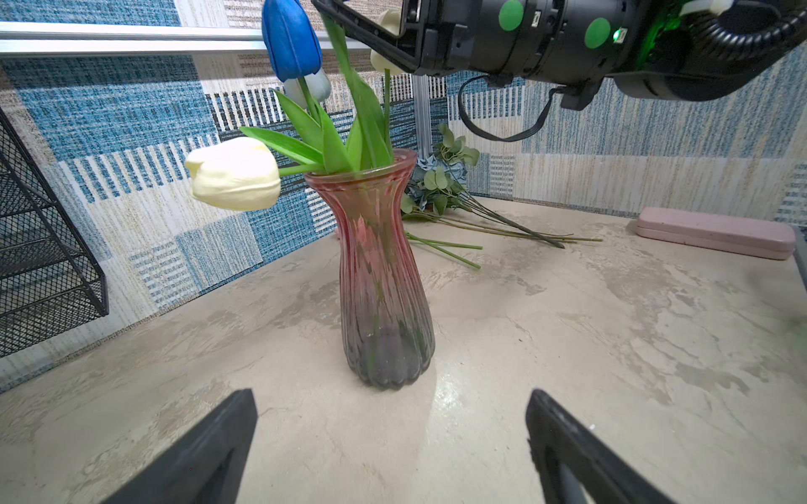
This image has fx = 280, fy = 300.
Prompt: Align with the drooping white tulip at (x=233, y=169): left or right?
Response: Left.

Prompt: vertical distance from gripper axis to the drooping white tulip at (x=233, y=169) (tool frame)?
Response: 5.6 centimeters up.

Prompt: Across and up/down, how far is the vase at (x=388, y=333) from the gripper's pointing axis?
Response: 0.3 centimeters to the right and 10.6 centimeters down.

